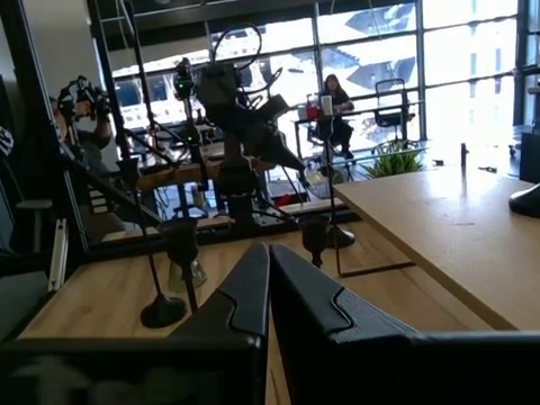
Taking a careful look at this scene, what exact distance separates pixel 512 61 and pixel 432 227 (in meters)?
4.368

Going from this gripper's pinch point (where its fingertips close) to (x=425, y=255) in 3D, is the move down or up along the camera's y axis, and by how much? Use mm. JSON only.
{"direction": "down", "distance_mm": 24}

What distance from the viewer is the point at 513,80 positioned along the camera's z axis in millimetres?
3760

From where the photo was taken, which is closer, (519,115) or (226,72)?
(226,72)

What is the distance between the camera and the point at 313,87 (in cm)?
418.3

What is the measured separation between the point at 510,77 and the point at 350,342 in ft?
14.977

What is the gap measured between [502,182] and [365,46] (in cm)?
409.2

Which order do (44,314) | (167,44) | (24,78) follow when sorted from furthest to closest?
(167,44) → (24,78) → (44,314)

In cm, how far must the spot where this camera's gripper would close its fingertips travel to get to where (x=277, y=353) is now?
34.8

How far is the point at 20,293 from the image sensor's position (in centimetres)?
66.9

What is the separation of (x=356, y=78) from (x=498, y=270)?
4.245 metres

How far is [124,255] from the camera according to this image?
765 millimetres

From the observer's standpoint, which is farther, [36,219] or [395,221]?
[36,219]

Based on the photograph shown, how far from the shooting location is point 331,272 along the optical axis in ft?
1.939

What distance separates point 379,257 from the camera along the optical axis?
0.624 m

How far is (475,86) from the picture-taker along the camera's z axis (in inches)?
152.10

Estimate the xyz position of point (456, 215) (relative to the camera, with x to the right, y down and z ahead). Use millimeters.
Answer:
(182, 13, 372)

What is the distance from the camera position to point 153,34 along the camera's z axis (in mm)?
4139

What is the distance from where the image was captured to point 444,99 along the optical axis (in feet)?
13.042

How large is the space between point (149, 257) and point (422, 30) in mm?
4148

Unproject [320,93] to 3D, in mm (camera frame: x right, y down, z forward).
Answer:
(554, -1227, 4168)

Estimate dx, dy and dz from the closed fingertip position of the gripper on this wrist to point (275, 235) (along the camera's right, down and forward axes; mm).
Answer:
(7, 51, 661)

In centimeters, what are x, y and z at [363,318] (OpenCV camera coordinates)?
(1.6, 2.0, 6.5)

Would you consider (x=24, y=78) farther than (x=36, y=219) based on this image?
No

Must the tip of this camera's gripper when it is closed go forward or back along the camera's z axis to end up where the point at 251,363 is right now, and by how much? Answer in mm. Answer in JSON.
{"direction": "back", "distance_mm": 76}

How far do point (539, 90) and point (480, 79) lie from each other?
50.5cm

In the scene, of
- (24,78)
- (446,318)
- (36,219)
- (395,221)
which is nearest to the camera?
(395,221)
